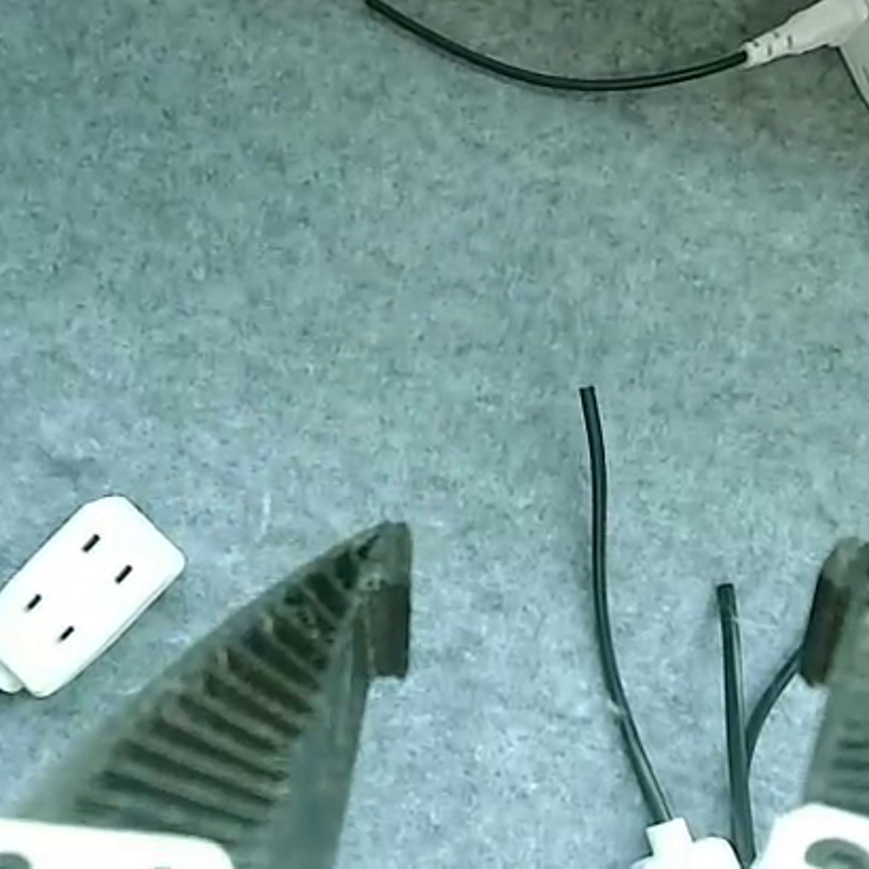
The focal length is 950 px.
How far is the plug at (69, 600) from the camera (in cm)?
25.4
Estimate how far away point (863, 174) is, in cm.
31.8
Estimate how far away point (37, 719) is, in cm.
26.6
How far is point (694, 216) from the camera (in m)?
0.309
